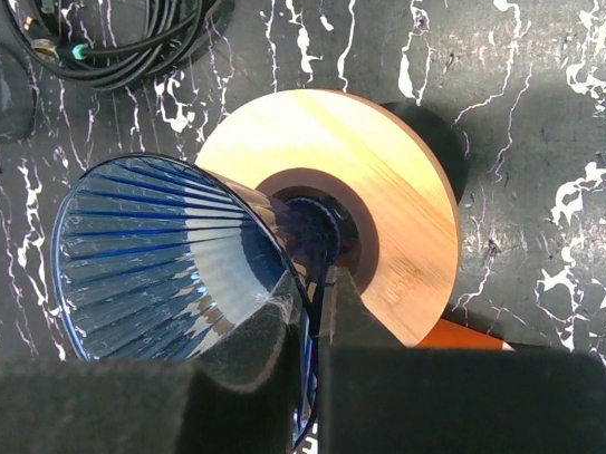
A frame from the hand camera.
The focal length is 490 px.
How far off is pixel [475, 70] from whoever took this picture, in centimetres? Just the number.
28.3
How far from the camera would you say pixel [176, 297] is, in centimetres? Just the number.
17.8
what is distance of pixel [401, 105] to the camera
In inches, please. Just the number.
12.1
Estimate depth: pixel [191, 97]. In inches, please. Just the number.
14.8
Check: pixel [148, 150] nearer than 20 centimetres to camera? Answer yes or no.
No
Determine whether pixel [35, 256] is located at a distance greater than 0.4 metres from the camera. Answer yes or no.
Yes
